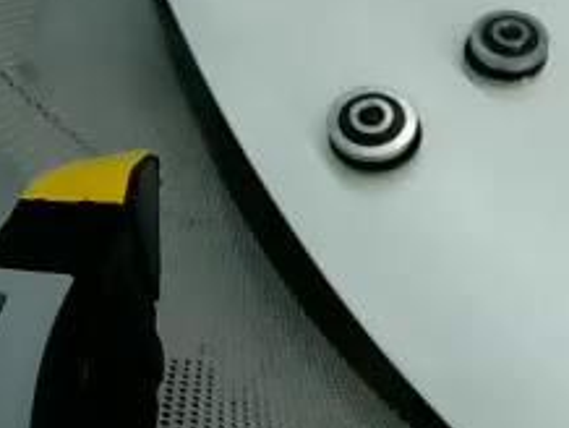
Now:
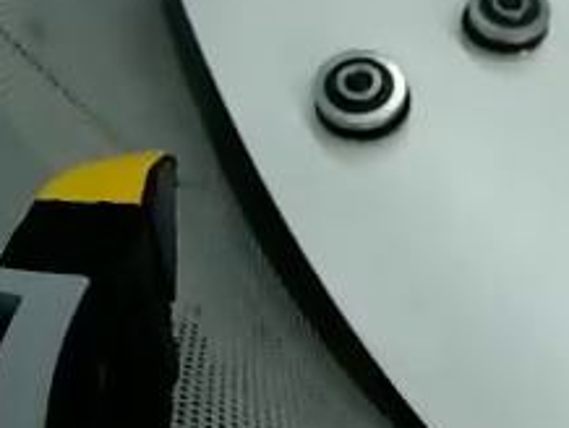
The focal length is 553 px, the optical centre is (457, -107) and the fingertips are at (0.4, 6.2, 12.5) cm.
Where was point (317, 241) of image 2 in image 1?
[340, 272]
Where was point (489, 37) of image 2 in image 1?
[491, 67]
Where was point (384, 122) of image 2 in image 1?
[397, 154]
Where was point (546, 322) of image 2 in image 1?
[564, 340]
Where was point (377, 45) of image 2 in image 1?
[385, 80]
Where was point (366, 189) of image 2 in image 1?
[384, 219]
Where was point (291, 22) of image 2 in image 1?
[292, 60]
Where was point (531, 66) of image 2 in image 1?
[533, 93]
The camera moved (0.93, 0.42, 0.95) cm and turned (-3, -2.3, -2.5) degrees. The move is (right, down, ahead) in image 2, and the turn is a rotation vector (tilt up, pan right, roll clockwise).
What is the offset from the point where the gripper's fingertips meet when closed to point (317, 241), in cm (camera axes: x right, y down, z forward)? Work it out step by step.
Match in image 1: (340, 272)
Lens distortion: large, but it has little effect on this depth
Without the rotation = (340, 272) rotated by (3, 2.3, 2.5) degrees = (351, 223)
Disparity in x = 351 - 317 = 34 px
Pixels from centre = 351 - 457 = -106 px
Depth = (focal length * move right - pixels from centre * move ahead) / disparity = (553 * 0.93 - (-106) * 0.95) / 34 = (514.29 - (-100.7)) / 34 = 614.99 / 34 = 18.1 cm
Right of the camera: about -5.5 cm
Down from the camera: about 13.6 cm
Offset = (right, down, depth) - fingertips = (-5.5, 13.6, 18.1) - (0.4, 6.2, 12.5) = (-5.9, 7.4, 5.6) cm
Would the fingertips close on that exact spot? no
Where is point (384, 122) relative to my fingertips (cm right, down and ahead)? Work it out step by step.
Match in image 1: (397, 154)
Lens distortion: large, but it has little effect on this depth
Without the rotation = (397, 154) rotated by (3, 2.3, 2.5) degrees = (410, 116)
Disparity in x = 410 - 384 = 26 px
Pixels from centre = 410 - 457 = -47 px
Depth = (focal length * move right - pixels from centre * move ahead) / disparity = (553 * 0.93 - (-47) * 0.95) / 26 = (514.29 - (-44.65)) / 26 = 558.94 / 26 = 21.5 cm
Right of the camera: about -3.0 cm
Down from the camera: about 9.5 cm
Offset = (right, down, depth) - fingertips = (-3.0, 9.5, 21.5) - (0.4, 6.2, 12.5) = (-3.4, 3.3, 9.0) cm
Would the fingertips close on that exact spot? no
